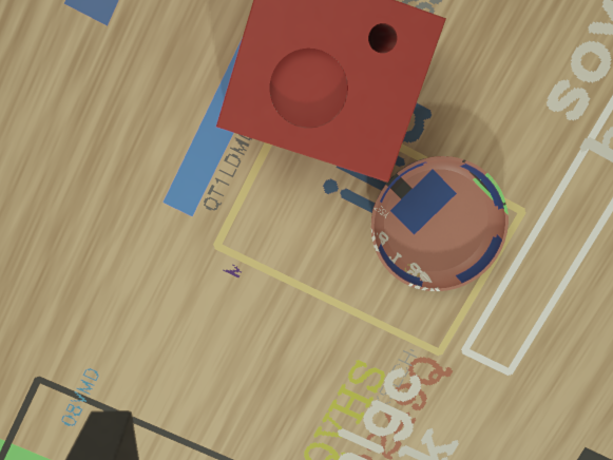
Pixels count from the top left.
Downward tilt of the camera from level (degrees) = 76 deg
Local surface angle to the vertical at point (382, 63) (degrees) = 90 deg
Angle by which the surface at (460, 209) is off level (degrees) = 0 deg
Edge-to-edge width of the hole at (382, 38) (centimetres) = 1 cm
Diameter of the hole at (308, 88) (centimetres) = 3 cm
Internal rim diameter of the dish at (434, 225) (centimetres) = 6 cm
